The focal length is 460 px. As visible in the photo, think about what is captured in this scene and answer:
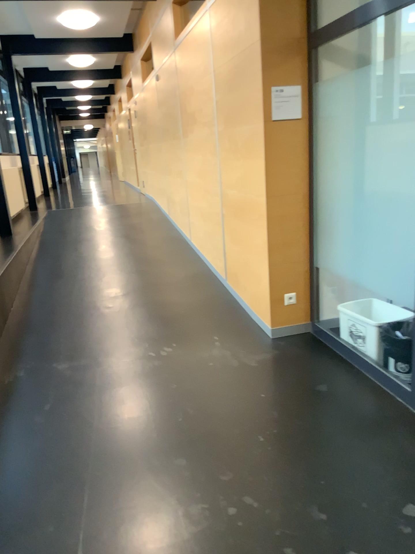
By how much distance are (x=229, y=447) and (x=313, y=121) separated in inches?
85.4

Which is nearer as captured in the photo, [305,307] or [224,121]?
[305,307]

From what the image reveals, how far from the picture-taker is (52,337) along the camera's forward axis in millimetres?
3682

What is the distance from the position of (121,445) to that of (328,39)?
102 inches

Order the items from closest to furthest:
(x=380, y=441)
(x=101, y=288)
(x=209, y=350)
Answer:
(x=380, y=441) < (x=209, y=350) < (x=101, y=288)

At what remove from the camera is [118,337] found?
11.8ft

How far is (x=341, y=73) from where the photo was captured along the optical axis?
307 cm

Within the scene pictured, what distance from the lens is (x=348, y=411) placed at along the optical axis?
2.45 m

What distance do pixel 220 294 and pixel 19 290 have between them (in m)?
2.02

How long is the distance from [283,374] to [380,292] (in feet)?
2.62

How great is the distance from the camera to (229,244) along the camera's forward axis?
422 centimetres

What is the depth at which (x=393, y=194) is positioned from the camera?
7.77ft

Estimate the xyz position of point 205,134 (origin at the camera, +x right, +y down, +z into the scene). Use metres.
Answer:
(-0.01, -1.36, 4.56)

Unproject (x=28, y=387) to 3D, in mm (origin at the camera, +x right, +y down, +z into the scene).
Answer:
(-1156, 753, 2969)

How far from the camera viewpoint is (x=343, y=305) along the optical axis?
10.5 feet

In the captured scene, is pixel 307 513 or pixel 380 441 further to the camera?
pixel 380 441

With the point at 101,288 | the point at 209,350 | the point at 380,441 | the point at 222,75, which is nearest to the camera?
the point at 380,441

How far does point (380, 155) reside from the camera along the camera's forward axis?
7.92 ft

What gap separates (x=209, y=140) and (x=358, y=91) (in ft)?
5.54

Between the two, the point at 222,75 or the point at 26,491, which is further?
the point at 222,75

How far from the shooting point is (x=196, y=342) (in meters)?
3.46

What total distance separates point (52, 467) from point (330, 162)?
8.13ft

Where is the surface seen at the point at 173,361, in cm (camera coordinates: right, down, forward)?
(-23, 63, 317)
